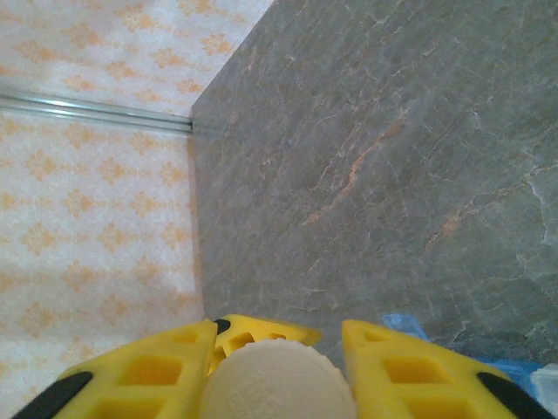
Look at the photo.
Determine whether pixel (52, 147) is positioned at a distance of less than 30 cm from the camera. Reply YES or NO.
NO
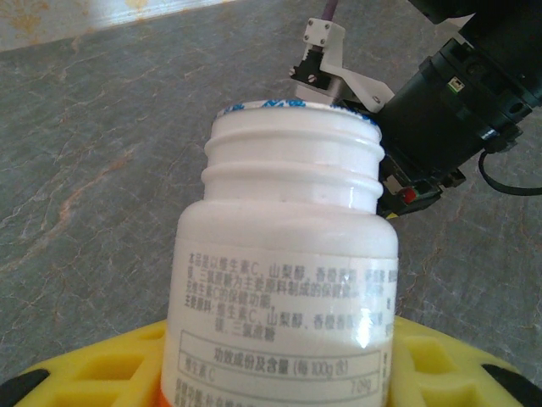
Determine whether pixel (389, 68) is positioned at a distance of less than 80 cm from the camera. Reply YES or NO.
YES
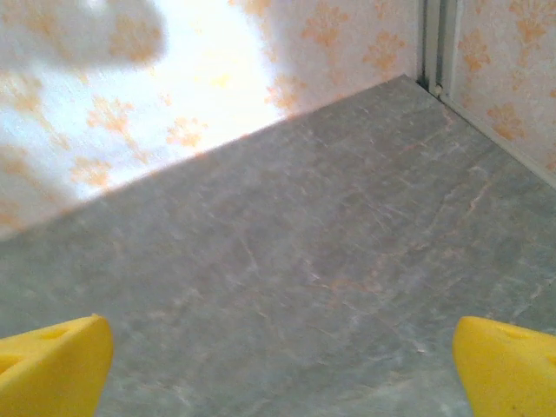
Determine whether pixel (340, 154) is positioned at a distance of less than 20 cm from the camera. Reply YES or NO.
NO
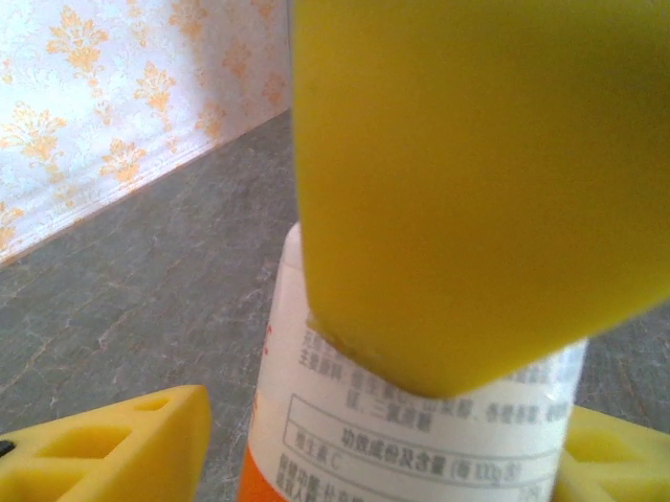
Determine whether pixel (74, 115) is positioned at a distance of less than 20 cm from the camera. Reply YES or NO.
NO
